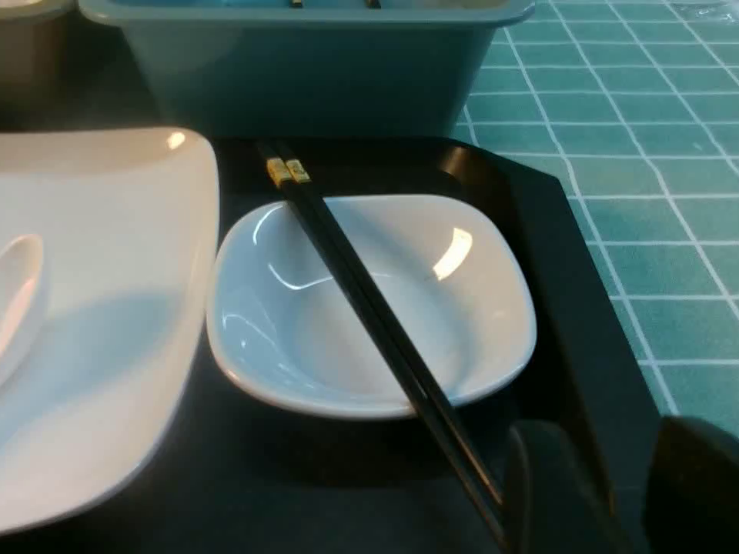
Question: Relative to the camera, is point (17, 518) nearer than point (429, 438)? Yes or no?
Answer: yes

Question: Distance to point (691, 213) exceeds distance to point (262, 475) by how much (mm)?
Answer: approximately 130 millimetres

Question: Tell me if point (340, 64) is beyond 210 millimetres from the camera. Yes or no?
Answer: yes

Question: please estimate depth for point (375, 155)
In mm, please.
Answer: approximately 394 millimetres

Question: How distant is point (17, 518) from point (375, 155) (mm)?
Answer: approximately 259 millimetres

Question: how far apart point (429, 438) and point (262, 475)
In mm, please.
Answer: approximately 62 millimetres

